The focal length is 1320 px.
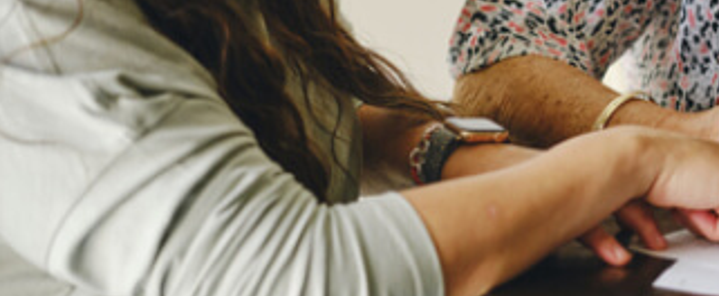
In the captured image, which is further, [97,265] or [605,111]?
[605,111]

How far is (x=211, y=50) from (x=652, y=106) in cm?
50

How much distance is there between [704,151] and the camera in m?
0.88

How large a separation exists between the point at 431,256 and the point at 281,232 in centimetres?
9

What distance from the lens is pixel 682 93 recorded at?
5.12 feet

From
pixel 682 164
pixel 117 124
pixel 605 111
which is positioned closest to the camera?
pixel 117 124

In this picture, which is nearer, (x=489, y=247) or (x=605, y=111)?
(x=489, y=247)

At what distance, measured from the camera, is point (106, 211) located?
73 centimetres

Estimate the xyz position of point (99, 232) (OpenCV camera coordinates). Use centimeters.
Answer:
(-14, 4, 74)

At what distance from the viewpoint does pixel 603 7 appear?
149 centimetres

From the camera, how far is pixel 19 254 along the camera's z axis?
846mm

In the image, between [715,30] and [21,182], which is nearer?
[21,182]

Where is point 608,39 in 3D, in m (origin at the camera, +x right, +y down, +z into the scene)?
(0.29, -0.13, 1.53)

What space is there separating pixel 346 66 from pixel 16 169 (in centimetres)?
46

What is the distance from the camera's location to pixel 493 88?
51.4 inches

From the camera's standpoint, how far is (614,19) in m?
1.51

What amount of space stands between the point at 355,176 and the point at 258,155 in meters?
0.35

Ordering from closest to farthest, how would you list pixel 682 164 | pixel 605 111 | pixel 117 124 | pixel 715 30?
pixel 117 124
pixel 682 164
pixel 605 111
pixel 715 30

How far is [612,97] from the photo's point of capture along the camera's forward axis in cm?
122

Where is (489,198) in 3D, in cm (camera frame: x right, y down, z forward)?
(8, 3, 79)

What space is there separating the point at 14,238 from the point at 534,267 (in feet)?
1.04

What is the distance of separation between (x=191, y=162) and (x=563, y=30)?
0.79 meters

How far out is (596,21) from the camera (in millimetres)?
1493
